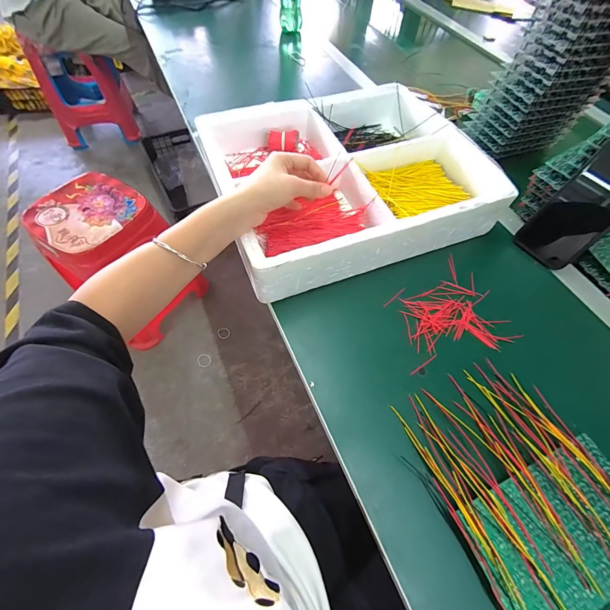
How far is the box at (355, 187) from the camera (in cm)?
46.8
